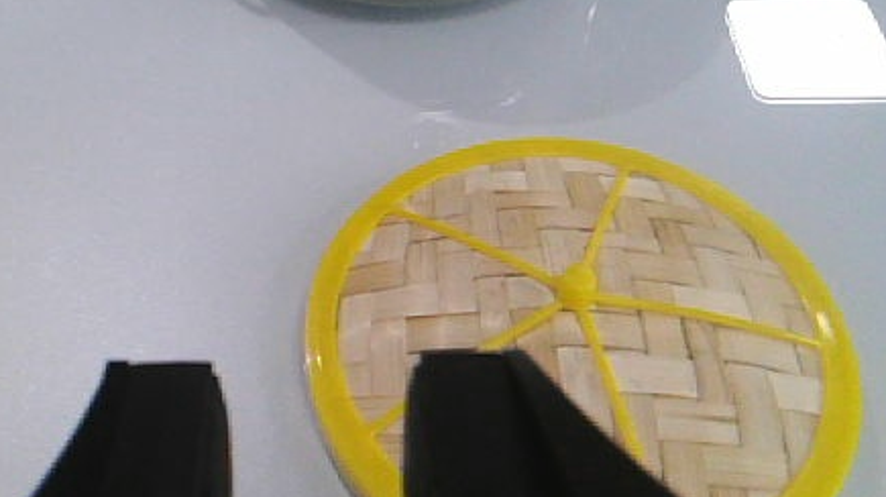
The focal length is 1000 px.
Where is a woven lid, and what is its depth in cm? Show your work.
Position in the image: (579, 324)
Edges: (306, 330), (858, 357)
Span in the image = √((858 - 306)² + (357 - 330)²) = 553 px
Physical span ≈ 22.1 cm
Distance from the camera = focal length · physical span / span in the image = 1000 · 22.1 / 553 = 40.0 cm
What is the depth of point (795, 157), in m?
0.50
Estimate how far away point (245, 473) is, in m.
0.41
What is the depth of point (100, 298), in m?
0.47
